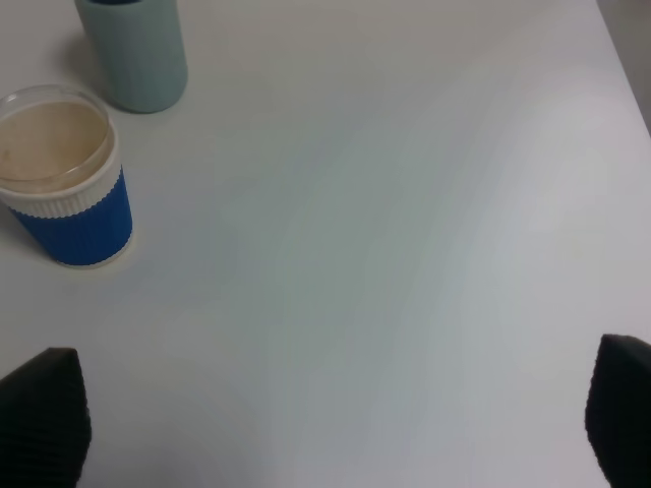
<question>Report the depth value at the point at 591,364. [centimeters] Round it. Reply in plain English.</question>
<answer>The estimated depth of the point at 591,364 from the camera is 36 centimetres.</answer>
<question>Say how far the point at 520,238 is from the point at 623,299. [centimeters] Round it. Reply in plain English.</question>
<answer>The direct distance between the point at 520,238 and the point at 623,299 works out to 7 centimetres.</answer>
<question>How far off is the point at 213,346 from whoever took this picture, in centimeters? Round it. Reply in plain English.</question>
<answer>The range from the camera to the point at 213,346 is 36 centimetres.</answer>
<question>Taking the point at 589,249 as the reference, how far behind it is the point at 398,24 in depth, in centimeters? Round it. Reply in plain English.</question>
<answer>With the point at 589,249 set to zero depth, the point at 398,24 sits at 15 centimetres.</answer>
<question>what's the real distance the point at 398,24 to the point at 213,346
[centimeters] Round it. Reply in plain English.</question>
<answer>distance from the point at 398,24 to the point at 213,346 is roughly 36 centimetres</answer>
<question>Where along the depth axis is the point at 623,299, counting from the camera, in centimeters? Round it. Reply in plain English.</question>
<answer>From the viewpoint of this photo, the point at 623,299 is 39 centimetres away.</answer>
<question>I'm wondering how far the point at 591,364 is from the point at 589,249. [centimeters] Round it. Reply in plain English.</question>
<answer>The real-world distance between the point at 589,249 and the point at 591,364 is approximately 9 centimetres.</answer>
